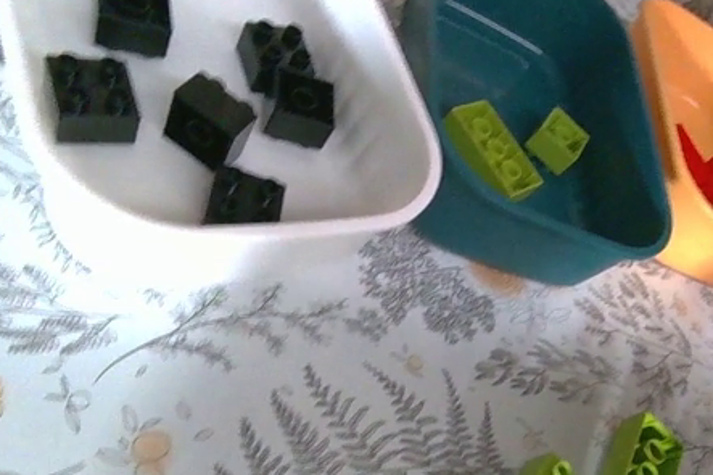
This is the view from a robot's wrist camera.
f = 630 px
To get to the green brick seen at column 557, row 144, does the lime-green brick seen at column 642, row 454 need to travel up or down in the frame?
Up

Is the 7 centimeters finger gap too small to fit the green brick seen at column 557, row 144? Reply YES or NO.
NO

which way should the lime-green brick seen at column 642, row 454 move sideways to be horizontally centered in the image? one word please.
Left

